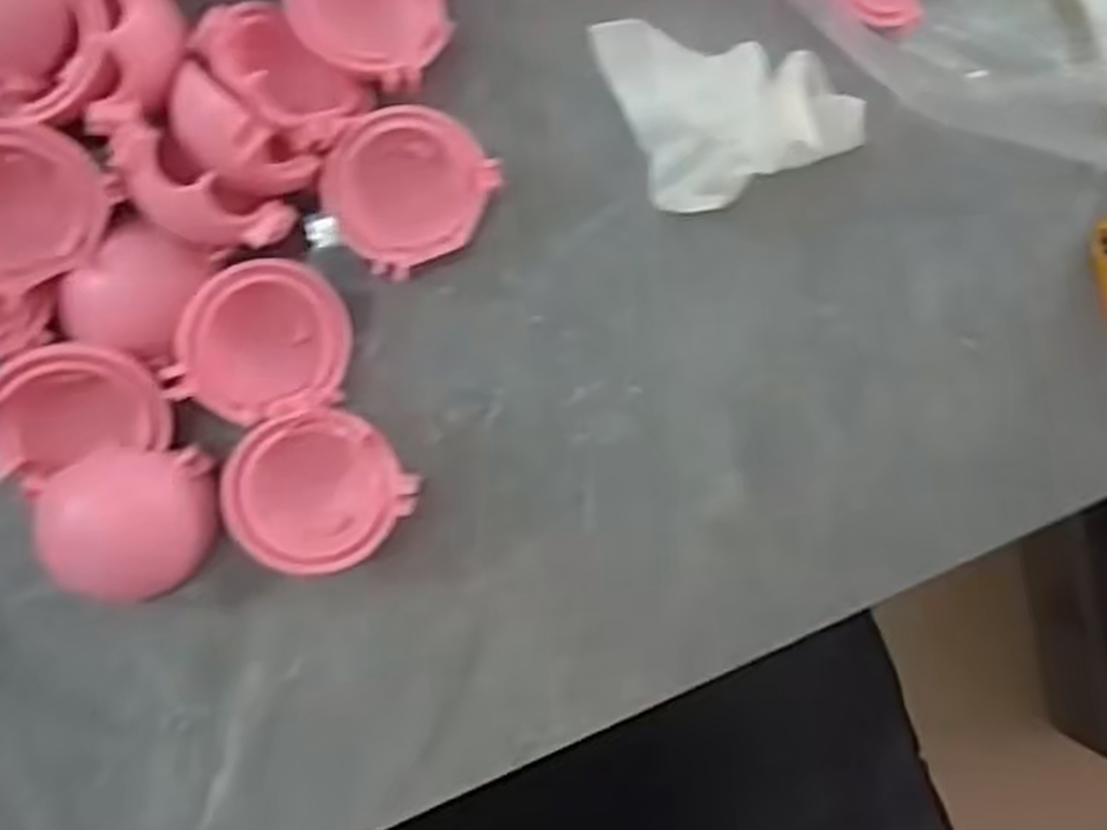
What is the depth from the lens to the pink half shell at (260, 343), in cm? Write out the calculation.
Edges: (172, 345), (353, 345)
Real size parallel to the image plane ≈ 3.3 cm
Apparent size = 353 - 172 = 181 px
Focal length ≈ 1040 px
Depth = focal length * real size / apparent size = 1040 * 3.3 / 181 = 19.0 cm
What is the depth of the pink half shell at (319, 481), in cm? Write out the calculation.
Edges: (219, 491), (419, 491)
Real size parallel to the image plane ≈ 3.7 cm
Apparent size = 419 - 219 = 200 px
Depth = focal length * real size / apparent size = 1040 * 3.7 / 200 = 19.2 cm
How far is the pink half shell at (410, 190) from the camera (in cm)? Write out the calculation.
Edges: (463, 124), (355, 255)
Real size parallel to the image plane ≈ 3.3 cm
Apparent size = sqrt((463 - 355)^2 + (255 - 124)^2) = 170 px
Depth = focal length * real size / apparent size = 1040 * 3.3 / 170 = 20.2 cm
